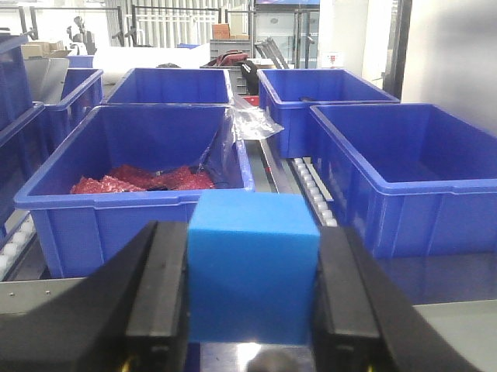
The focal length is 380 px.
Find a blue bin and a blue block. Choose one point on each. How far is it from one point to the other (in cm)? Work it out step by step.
Blue bin: at (81, 229), depth ~ 58.5 cm
Blue block: at (254, 242), depth ~ 9.4 cm
Difference across the image ~ 25.2 cm
Depth difference = 58.5 - 9.4 = 49.1 cm
Straight-line distance = sqrt(difference across the image**2 + depth difference**2) = sqrt(25.2**2 + 49.1**2) = 55.2 cm
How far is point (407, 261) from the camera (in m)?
0.644
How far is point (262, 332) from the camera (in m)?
0.108
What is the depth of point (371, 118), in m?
1.013
